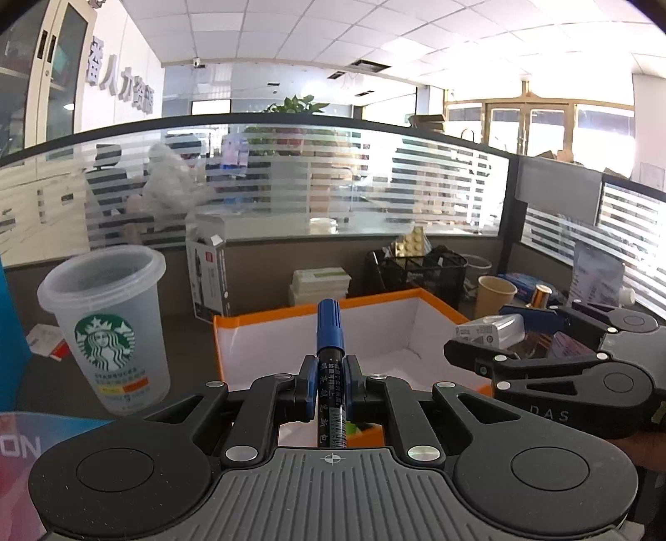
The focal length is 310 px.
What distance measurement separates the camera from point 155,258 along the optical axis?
1.009ft

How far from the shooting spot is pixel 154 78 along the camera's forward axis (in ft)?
9.540

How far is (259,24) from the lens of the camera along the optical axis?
2.482 meters

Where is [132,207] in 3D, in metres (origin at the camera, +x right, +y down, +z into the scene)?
(-0.339, -0.134, 0.430)

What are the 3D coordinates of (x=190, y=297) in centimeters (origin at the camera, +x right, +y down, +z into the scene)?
(-25.7, 1.9, 51.5)

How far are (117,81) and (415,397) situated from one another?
10.677 ft

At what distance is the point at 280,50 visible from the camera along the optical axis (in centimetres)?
337.9

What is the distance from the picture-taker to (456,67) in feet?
11.423

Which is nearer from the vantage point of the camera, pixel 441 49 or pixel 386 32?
pixel 386 32

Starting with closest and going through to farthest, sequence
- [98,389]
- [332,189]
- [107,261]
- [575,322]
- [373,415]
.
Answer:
[373,415], [575,322], [98,389], [107,261], [332,189]

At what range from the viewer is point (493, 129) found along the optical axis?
397.0 cm

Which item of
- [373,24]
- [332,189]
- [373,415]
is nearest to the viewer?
[373,415]

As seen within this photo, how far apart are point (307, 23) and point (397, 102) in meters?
2.823

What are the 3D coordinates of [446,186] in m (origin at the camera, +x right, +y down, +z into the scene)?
(0.239, -0.214, 0.607)

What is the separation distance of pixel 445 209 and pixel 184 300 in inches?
21.92

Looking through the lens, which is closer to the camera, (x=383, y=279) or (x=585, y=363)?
(x=585, y=363)

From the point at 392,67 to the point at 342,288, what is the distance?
499.3 cm

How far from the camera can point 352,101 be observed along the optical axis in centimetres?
479.3

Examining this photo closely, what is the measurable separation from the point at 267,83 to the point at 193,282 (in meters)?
5.002

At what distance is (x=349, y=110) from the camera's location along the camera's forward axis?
501.7 centimetres

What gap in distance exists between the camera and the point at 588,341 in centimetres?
16.1

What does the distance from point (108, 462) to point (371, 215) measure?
575mm
